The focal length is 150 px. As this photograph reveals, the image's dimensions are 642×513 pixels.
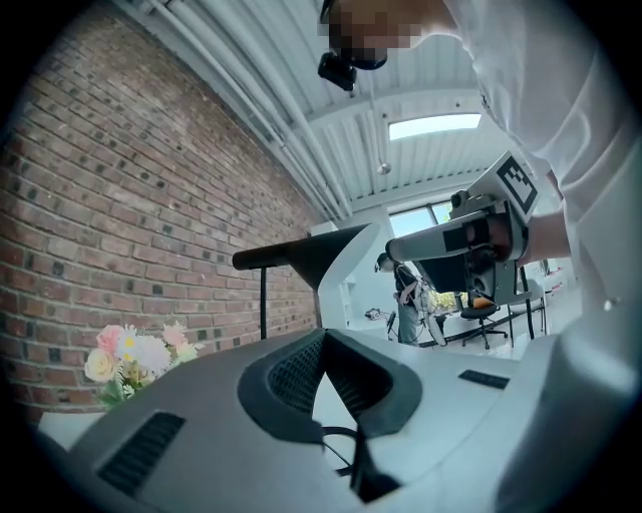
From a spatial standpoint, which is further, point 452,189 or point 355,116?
point 452,189

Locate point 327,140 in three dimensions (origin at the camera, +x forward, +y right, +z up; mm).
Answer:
(1689, 46, 1488)

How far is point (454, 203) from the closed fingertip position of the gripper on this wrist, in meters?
0.213

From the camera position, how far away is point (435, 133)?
1525 mm

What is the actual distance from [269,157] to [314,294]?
1.490 meters

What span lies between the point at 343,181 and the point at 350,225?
860mm

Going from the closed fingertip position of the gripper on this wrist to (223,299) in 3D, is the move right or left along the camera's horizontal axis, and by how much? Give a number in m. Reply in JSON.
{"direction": "left", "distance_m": 0.497}

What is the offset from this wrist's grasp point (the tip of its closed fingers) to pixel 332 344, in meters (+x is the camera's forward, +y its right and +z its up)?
(-0.016, -0.002, -0.007)

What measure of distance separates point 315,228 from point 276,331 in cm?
119.4

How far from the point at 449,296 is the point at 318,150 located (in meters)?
3.349

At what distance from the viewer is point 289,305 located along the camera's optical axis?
44.88 inches

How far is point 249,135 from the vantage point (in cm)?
104.2

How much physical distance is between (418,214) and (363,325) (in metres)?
2.579

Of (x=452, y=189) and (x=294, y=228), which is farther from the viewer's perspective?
(x=452, y=189)

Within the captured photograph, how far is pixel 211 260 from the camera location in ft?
2.053

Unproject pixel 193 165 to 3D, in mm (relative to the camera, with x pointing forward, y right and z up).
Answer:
(563, -669, 459)

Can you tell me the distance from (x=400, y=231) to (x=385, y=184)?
97.9cm

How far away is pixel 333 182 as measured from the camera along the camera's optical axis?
6.348 feet

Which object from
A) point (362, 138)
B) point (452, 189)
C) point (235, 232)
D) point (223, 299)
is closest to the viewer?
point (223, 299)

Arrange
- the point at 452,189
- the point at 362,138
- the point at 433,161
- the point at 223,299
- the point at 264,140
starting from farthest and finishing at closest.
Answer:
the point at 452,189 > the point at 433,161 > the point at 362,138 > the point at 264,140 > the point at 223,299

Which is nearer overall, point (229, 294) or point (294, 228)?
point (229, 294)

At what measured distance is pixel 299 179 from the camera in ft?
6.118

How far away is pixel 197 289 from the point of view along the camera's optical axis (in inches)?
20.83

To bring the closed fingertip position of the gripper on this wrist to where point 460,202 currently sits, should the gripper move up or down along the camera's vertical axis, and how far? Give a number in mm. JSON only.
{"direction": "up", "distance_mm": 121}

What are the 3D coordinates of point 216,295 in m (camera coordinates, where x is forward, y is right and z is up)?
(0.612, -0.505, -0.188)

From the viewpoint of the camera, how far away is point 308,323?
1.325m

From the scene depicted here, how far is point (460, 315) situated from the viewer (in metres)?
2.020
